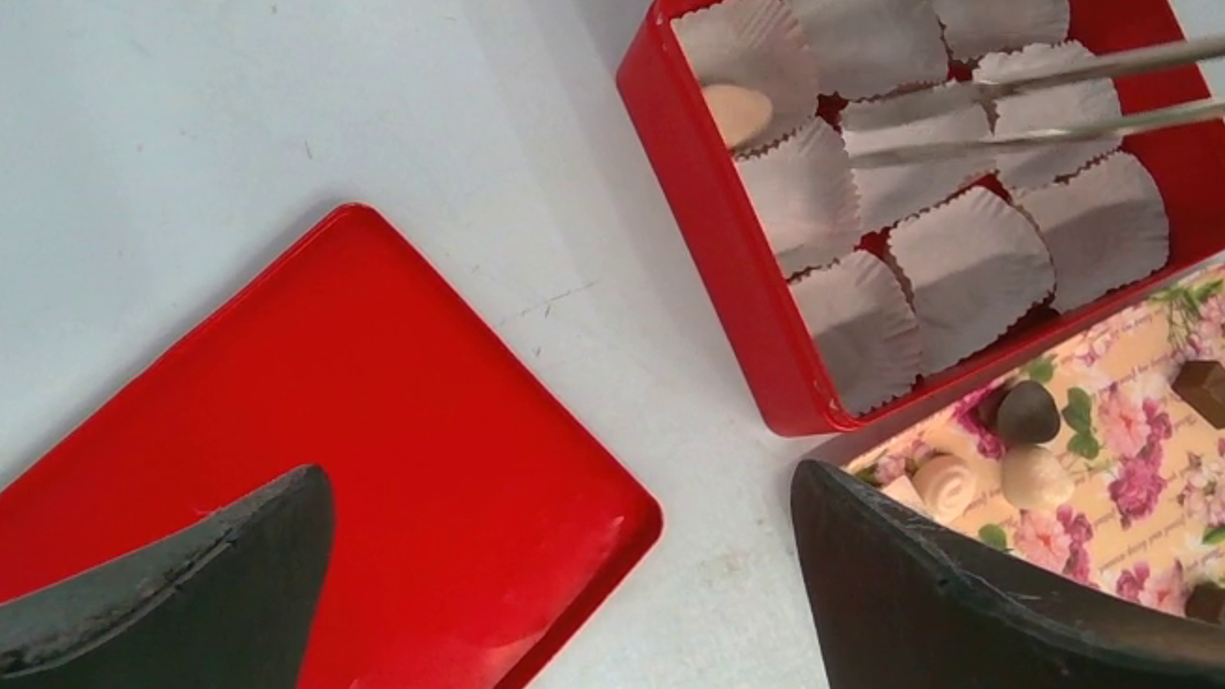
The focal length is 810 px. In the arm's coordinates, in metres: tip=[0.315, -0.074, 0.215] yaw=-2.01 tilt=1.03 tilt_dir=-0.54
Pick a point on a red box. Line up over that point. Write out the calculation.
Red box: at (1122, 17)
Going straight down, the gripper lands at: (481, 487)
Gap right in the picture: about 0.313 m
Gap up in the picture: about 0.231 m
Picture right, in the arm's axes = (cos(yaw), sin(yaw)) = (cos(-2.01), sin(-2.01)) = (-0.425, -0.905)
Picture up, in the arm's axes = (-sin(yaw), cos(yaw)) = (0.905, -0.425)
Move = gap right * picture right + gap up * picture up = 0.313 * (-0.425, -0.905) + 0.231 * (0.905, -0.425) = (0.076, -0.381) m
New position = tip + move = (0.315, -0.074) + (0.076, -0.381) = (0.391, -0.455) m
Distance to move = sqrt(0.076^2 + (-0.381)^2) = 0.389 m
Already lined up (within 0.02 m)? 0.389 >= 0.02, so no
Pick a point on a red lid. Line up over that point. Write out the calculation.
Red lid: at (345, 373)
Going straight down, the gripper lands at: (481, 487)
Gap right in the picture: about -0.059 m
Gap up in the picture: about 0.048 m
Picture right, in the arm's axes = (cos(yaw), sin(yaw)) = (cos(-2.01), sin(-2.01)) = (-0.425, -0.905)
Picture up, in the arm's axes = (-sin(yaw), cos(yaw)) = (0.905, -0.425)
Move = gap right * picture right + gap up * picture up = -0.059 * (-0.425, -0.905) + 0.048 * (0.905, -0.425) = (0.069, 0.033) m
New position = tip + move = (0.315, -0.074) + (0.069, 0.033) = (0.384, -0.041) m
Distance to move = sqrt(0.069^2 + 0.033^2) = 0.076 m
Already lined up (within 0.02 m)? 0.076 >= 0.02, so no
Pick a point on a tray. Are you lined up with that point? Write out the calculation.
Tray: at (1156, 528)
Going straight down, the gripper lands at: (481, 487)
Gap right in the picture: about 0.346 m
Gap up in the picture: about -0.022 m
Picture right, in the arm's axes = (cos(yaw), sin(yaw)) = (cos(-2.01), sin(-2.01)) = (-0.425, -0.905)
Picture up, in the arm's axes = (-sin(yaw), cos(yaw)) = (0.905, -0.425)
Move = gap right * picture right + gap up * picture up = 0.346 * (-0.425, -0.905) + (-0.022) * (0.905, -0.425) = (-0.167, -0.304) m
New position = tip + move = (0.315, -0.074) + (-0.167, -0.304) = (0.148, -0.378) m
Distance to move = sqrt((-0.167)^2 + (-0.304)^2) = 0.347 m
Lined up (within 0.02 m)? 0.347 >= 0.02, so no
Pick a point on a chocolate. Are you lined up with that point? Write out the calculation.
Chocolate: at (1222, 401)
Going straight down, the gripper lands at: (481, 487)
Gap right in the picture: about 0.380 m
Gap up in the picture: about 0.044 m
Picture right, in the arm's axes = (cos(yaw), sin(yaw)) = (cos(-2.01), sin(-2.01)) = (-0.425, -0.905)
Picture up, in the arm's axes = (-sin(yaw), cos(yaw)) = (0.905, -0.425)
Move = gap right * picture right + gap up * picture up = 0.380 * (-0.425, -0.905) + 0.044 * (0.905, -0.425) = (-0.122, -0.363) m
New position = tip + move = (0.315, -0.074) + (-0.122, -0.363) = (0.193, -0.437) m
Distance to move = sqrt((-0.122)^2 + (-0.363)^2) = 0.383 m
Lined up (within 0.02 m)? 0.383 >= 0.02, so no
